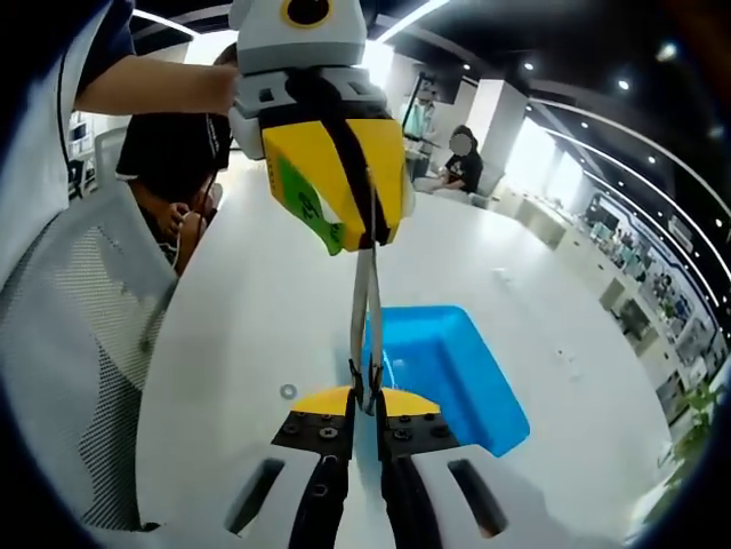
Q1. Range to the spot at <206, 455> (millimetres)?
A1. Roughly 122 millimetres.

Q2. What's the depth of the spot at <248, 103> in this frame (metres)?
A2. I'd say 0.074 metres.

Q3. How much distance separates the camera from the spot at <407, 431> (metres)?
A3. I'd estimate 0.074 metres.

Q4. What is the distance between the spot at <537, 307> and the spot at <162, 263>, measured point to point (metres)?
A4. About 0.662 metres.

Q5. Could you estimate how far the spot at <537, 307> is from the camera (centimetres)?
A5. The depth is 42.4 centimetres.

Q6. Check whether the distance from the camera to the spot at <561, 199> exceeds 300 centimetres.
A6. Yep

